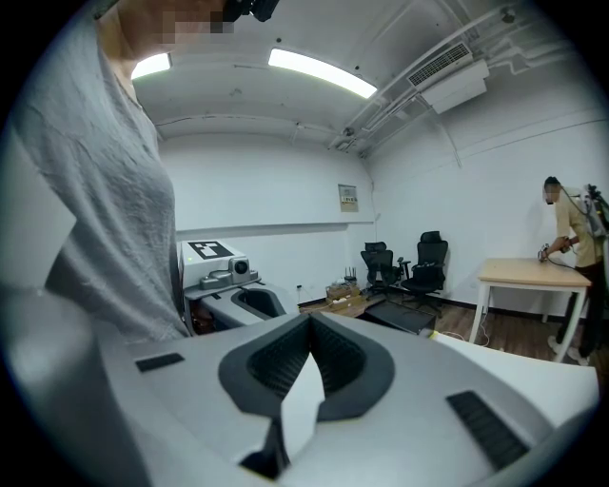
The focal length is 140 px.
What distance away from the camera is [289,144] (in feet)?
7.216

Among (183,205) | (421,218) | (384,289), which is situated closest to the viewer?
(183,205)

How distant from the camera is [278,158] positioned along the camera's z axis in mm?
2122

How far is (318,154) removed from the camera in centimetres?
239.8

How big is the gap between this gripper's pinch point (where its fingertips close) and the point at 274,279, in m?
2.143

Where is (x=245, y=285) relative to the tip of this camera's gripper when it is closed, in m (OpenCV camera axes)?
(-0.075, 0.004, 0.065)

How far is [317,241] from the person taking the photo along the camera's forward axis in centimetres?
239.2

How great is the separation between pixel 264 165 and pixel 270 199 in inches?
22.01

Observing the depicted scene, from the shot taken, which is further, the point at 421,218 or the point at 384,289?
the point at 384,289

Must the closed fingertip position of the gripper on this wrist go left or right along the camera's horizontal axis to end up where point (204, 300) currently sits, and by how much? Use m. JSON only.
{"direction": "left", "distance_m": 0.103}

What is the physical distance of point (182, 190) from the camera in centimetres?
158.3

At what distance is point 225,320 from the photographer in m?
0.109

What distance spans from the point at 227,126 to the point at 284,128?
0.899 meters

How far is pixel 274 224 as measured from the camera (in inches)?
82.41

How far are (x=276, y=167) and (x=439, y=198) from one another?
2.513 metres

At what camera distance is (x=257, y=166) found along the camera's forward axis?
78.62 inches

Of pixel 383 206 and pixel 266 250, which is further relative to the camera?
pixel 383 206

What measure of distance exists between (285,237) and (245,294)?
6.759 ft

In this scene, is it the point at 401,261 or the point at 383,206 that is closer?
the point at 401,261

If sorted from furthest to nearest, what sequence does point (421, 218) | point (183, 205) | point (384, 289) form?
1. point (384, 289)
2. point (421, 218)
3. point (183, 205)

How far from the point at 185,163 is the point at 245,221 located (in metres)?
1.334

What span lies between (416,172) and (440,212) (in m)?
0.752

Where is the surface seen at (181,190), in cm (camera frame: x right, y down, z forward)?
(-180.4, -71.8, 157.7)

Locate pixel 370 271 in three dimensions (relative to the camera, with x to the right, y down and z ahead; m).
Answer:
(1.015, 0.496, 2.220)

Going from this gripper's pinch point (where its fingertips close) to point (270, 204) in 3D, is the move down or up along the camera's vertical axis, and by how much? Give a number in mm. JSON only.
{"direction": "up", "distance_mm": 611}

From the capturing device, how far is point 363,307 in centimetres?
206.6

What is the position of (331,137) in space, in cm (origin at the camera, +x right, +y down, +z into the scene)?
(42.7, -194.1, 232.2)
